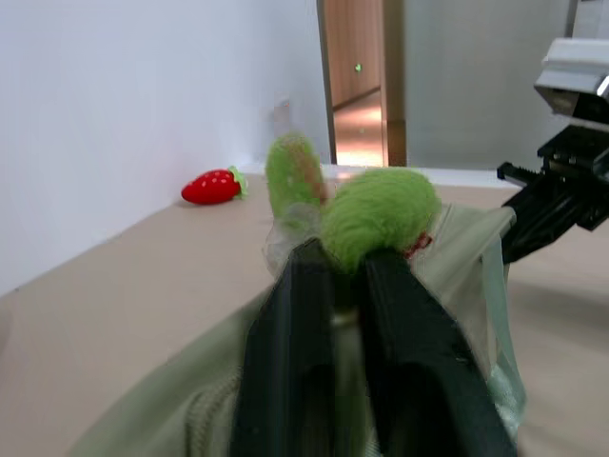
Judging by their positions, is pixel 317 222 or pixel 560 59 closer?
pixel 317 222

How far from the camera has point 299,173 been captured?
123 millimetres

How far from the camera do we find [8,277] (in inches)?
19.39

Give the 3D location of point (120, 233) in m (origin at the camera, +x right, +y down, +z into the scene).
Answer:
(-0.314, 0.009, 0.628)

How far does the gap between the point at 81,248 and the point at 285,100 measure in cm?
65.2

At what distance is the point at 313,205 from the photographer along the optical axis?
0.114 meters

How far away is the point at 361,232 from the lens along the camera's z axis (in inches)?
3.18

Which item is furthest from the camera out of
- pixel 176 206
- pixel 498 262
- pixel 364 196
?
pixel 176 206

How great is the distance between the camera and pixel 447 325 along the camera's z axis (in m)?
0.064

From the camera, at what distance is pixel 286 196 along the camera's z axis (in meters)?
0.123

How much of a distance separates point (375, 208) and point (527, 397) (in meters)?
0.254

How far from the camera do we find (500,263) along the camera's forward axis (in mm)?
191

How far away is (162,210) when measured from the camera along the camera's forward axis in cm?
70.1

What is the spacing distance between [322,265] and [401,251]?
0.061 ft

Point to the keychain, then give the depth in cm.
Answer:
[375, 209], 8.4 cm

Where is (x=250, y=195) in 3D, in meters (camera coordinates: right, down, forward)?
(-0.107, -0.064, 0.721)

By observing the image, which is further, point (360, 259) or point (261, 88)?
point (261, 88)
